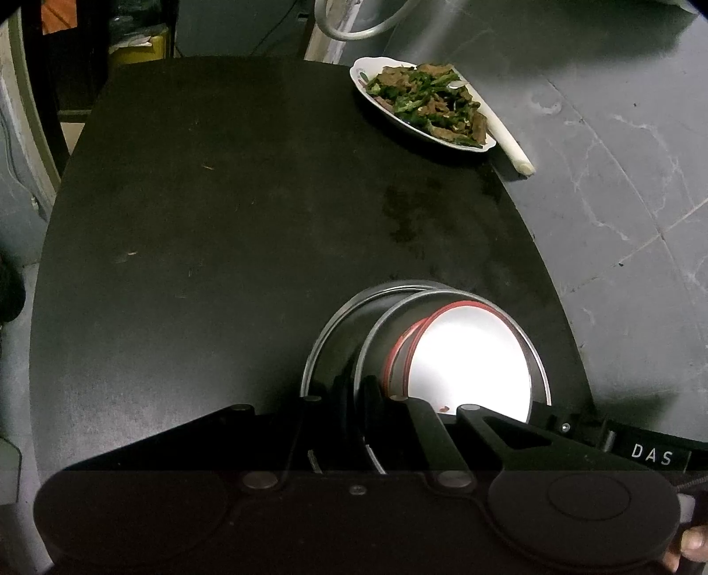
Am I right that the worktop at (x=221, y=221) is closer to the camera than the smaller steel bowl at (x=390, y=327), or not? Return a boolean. False
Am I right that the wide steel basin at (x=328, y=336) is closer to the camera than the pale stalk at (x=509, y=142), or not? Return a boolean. True
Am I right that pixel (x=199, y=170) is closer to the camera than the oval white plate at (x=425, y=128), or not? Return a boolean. True
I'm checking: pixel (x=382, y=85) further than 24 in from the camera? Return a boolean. False
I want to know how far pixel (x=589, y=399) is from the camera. Estimated at 0.275 m.
